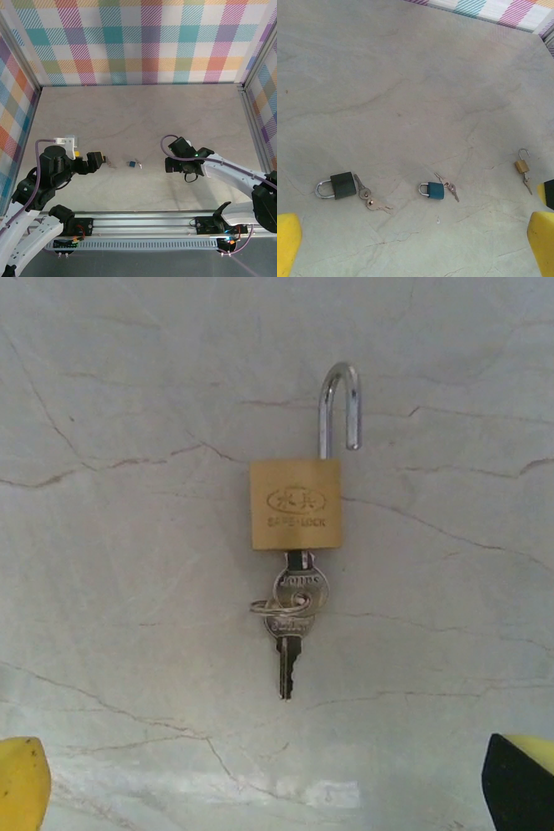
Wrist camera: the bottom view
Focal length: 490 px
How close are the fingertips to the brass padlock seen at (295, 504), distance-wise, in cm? About 6.7 centimetres
